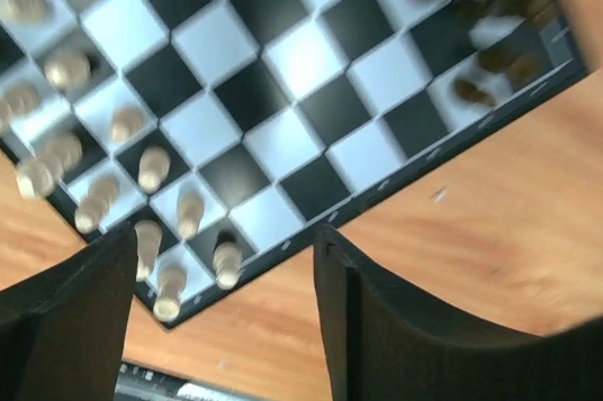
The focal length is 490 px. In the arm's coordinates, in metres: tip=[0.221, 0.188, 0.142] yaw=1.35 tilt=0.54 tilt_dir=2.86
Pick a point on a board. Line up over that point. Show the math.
Board: pixel (316, 43)
Where the gripper would land: (226, 139)
Gap right in the picture ≈ 0.046 m
Gap up in the picture ≈ 0.050 m
Picture right, in the arm's axes = (cos(yaw), sin(yaw)) = (cos(1.35), sin(1.35)) = (0.219, 0.976)
Picture up, in the arm's axes = (-sin(yaw), cos(yaw)) = (-0.976, 0.219)
Move = gap right × picture right + gap up × picture up = 0.046 × (0.219, 0.976) + 0.050 × (-0.976, 0.219) = (-0.039, 0.056) m
Target = tip + move = (0.221, 0.188) + (-0.039, 0.056) = (0.182, 0.244) m
Distance to move = √((-0.039)² + 0.056²) = 0.068 m
Lined up already (within 0.02 m)? 0.068 ≥ 0.02, so no
